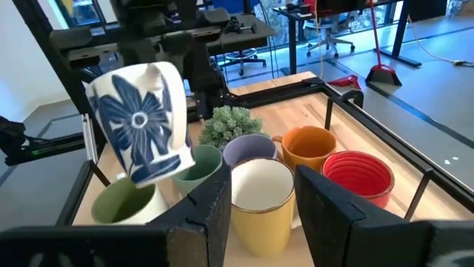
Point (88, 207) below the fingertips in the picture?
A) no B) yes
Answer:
B
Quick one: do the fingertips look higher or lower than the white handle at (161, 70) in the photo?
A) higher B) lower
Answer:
B
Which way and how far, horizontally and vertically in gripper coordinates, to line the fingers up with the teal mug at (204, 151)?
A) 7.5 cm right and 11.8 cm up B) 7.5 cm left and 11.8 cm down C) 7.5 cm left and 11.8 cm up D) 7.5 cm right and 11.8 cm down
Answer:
B
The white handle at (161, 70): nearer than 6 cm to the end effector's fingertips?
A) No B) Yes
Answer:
A
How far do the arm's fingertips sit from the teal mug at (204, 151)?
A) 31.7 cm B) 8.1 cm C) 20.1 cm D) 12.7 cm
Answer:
A
